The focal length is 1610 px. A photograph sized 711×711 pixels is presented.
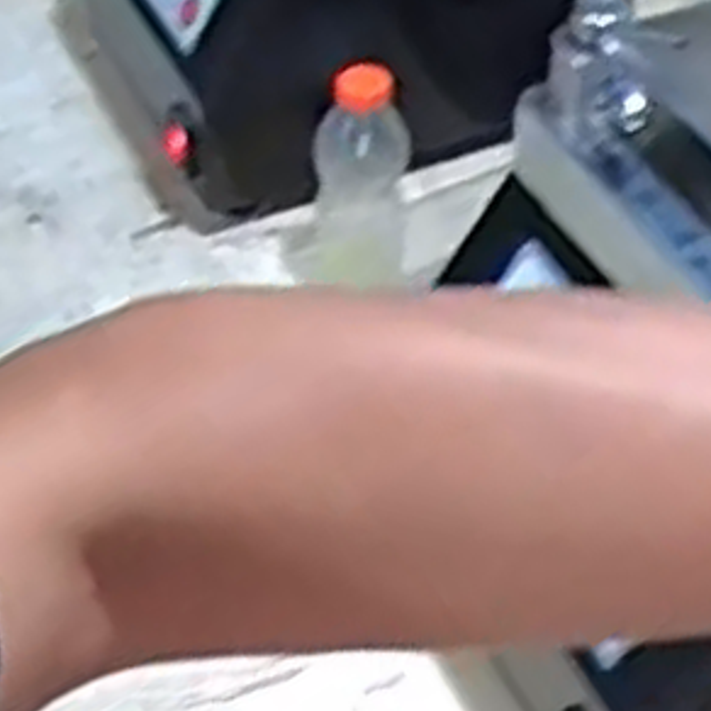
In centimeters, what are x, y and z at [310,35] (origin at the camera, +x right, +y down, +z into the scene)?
(-2.6, -18.4, 92.0)

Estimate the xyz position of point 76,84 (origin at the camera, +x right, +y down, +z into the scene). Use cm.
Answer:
(-18.7, -18.2, 106.1)

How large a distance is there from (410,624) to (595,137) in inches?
14.36

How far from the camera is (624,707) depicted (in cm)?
60.8

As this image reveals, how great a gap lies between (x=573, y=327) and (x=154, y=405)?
0.266ft

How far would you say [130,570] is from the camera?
30.6 cm

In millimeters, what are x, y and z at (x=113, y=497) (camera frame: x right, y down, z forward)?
(-45, 26, 296)

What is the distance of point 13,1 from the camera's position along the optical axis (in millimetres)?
1135

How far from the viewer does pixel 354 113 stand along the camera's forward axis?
2.755 ft

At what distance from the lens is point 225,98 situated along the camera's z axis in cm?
91.7

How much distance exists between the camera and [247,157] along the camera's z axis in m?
0.961

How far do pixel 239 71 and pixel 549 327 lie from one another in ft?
2.039

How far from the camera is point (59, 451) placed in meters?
0.299

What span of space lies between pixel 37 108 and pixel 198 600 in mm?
790

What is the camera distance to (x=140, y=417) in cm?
30.1

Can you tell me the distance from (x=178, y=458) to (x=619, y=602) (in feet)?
0.291

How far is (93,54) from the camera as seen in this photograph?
1061 mm
